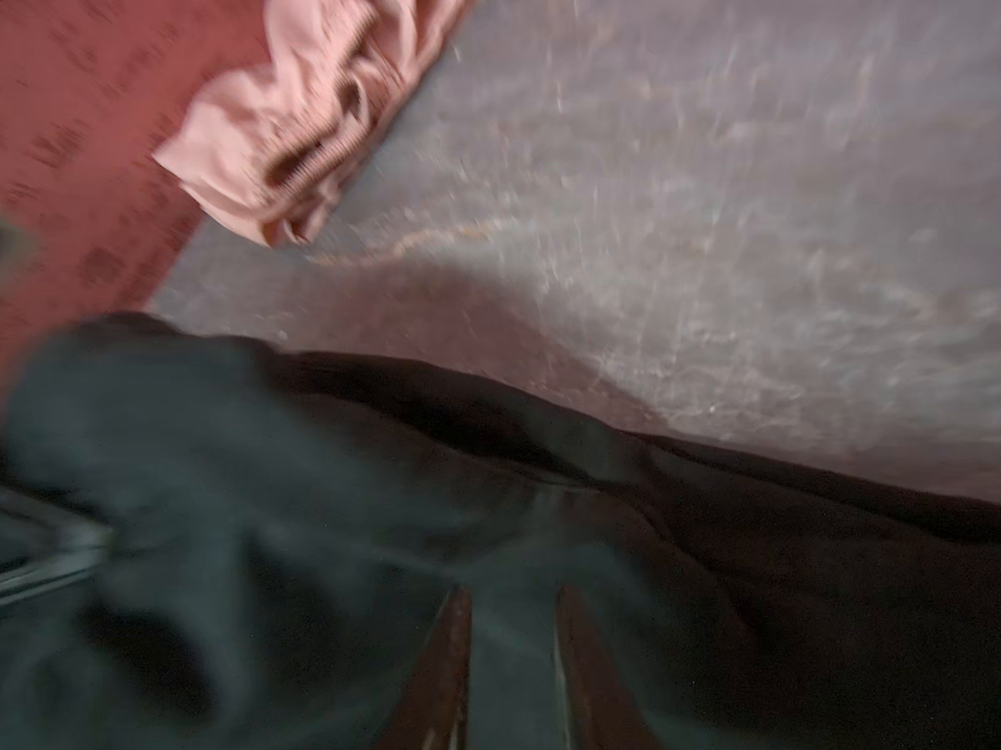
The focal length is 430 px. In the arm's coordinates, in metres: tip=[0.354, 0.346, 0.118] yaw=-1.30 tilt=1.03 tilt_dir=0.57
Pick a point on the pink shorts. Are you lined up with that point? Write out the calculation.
Pink shorts: at (293, 131)
Going straight down, the gripper lands at: (609, 609)
Error right in the image: about -0.217 m
Error up in the image: about 0.345 m
Image right, in the arm's axes = (cos(yaw), sin(yaw)) = (cos(-1.30), sin(-1.30)) = (0.267, -0.964)
Image up, in the arm's axes = (-sin(yaw), cos(yaw)) = (0.964, 0.267)
Move = error right * image right + error up * image up = -0.217 * (0.267, -0.964) + 0.345 * (0.964, 0.267) = (0.275, 0.301) m
Target = tip + move = (0.354, 0.346) + (0.275, 0.301) = (0.629, 0.647) m
Length of the move = sqrt(0.275^2 + 0.301^2) = 0.408 m
Lined up (within 0.02 m)? 0.408 >= 0.02, so no
